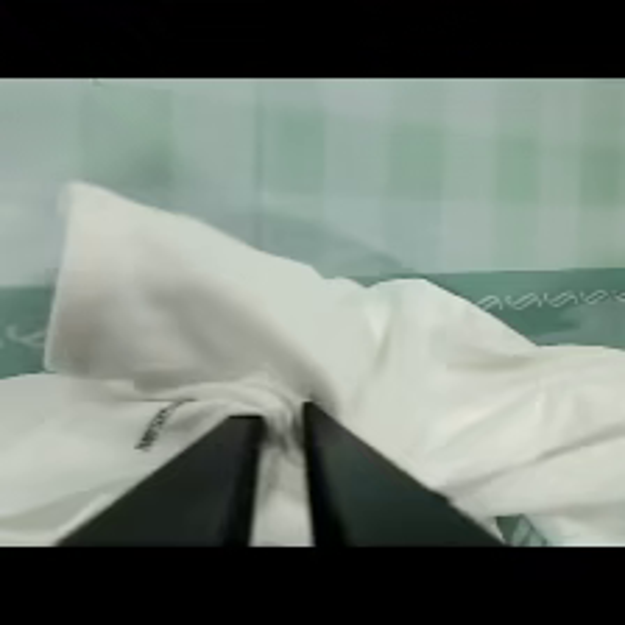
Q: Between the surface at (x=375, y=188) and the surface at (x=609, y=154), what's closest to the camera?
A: Looking at the surface at (x=375, y=188) and the surface at (x=609, y=154), what sits nearer the lens is the surface at (x=375, y=188).
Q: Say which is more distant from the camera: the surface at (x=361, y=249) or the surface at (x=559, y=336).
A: Measured from the camera, the farther of the surface at (x=361, y=249) and the surface at (x=559, y=336) is the surface at (x=559, y=336).
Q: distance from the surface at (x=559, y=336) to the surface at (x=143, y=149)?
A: The estimated distance from the surface at (x=143, y=149) to the surface at (x=559, y=336) is 296 mm.
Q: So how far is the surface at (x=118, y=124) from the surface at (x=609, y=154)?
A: The distance separating the surface at (x=118, y=124) and the surface at (x=609, y=154) is roughly 327 mm.
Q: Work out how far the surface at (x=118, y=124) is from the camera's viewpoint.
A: The surface at (x=118, y=124) lies at roughly 275 mm from the camera.
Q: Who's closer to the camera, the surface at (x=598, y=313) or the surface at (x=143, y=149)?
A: The surface at (x=598, y=313) and the surface at (x=143, y=149) differ in depth, and the closer of them is the surface at (x=143, y=149).
